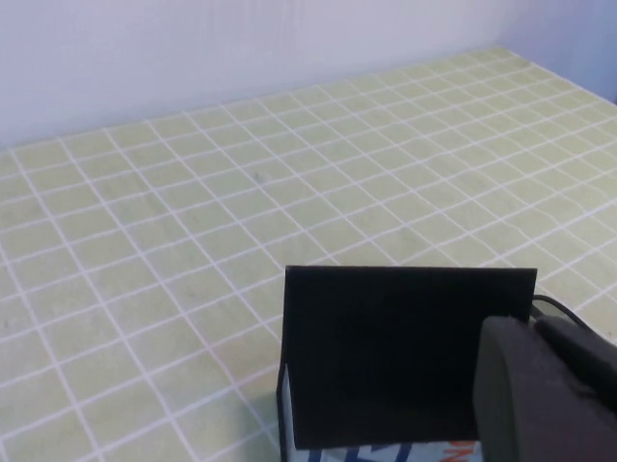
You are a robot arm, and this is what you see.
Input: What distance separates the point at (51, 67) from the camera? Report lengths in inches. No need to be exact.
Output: 23 in
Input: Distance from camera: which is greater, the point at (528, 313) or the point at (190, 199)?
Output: the point at (190, 199)
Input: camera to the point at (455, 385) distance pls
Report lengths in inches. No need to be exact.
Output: 15 in
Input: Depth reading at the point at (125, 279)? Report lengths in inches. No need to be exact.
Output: 20 in
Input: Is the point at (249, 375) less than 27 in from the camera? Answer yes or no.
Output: yes
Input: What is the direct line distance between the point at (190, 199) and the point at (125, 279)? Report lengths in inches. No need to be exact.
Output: 5 in
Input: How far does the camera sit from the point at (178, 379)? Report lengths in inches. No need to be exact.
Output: 17 in
